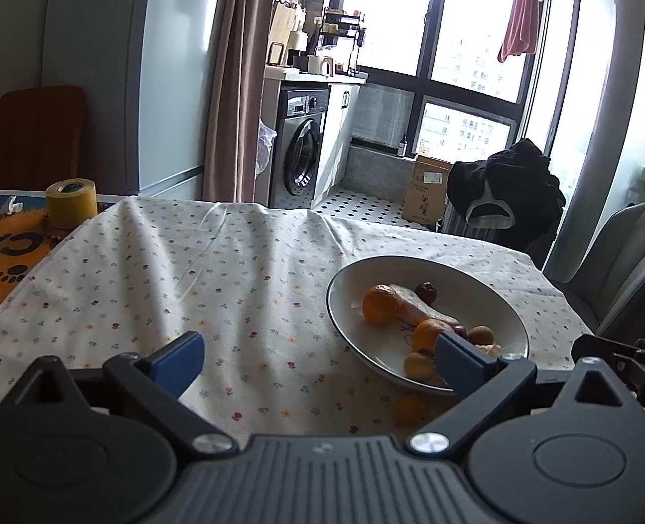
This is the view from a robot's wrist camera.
**Say which is more distant from the camera: the surface at (596, 266) or the surface at (317, 158). Tell me briefly.**
That would be the surface at (317, 158).

**Which lies at the greater depth: the surface at (58, 233) or the surface at (509, 106)? Tell me briefly.**
The surface at (509, 106) is more distant.

**What's the camera's distance to the surface at (395, 182)? Tell me briefly.**
Depth: 9.3 ft.

**Distance of the surface at (596, 266) relative to the surface at (286, 111)? Tell me briefly.**
~4.8 ft

**Quick one: depth of the surface at (286, 111)? Tell me briefly.**
Estimated at 5.4 ft.

**Estimate the real-world distance between the surface at (573, 177) and the surface at (58, 233). Tell me briefly.**
Close to 5.9 ft.

**Please tell me the depth of the surface at (573, 177) as seen from the camera. Tell me briefly.**
Maybe 4.5 ft.

